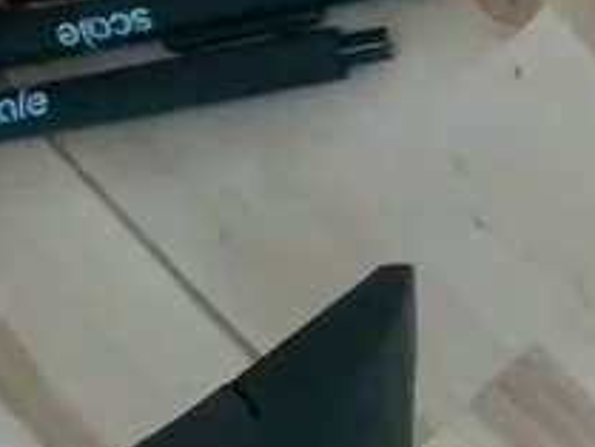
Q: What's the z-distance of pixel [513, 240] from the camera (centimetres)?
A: 17.1 centimetres
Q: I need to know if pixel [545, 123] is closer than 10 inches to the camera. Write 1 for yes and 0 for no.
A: 1
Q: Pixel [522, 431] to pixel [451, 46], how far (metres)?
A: 0.074 metres
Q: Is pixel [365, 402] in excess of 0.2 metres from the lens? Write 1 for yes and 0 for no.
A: 0
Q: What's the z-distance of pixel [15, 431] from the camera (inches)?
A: 8.0 inches
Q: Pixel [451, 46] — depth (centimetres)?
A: 17.0 centimetres
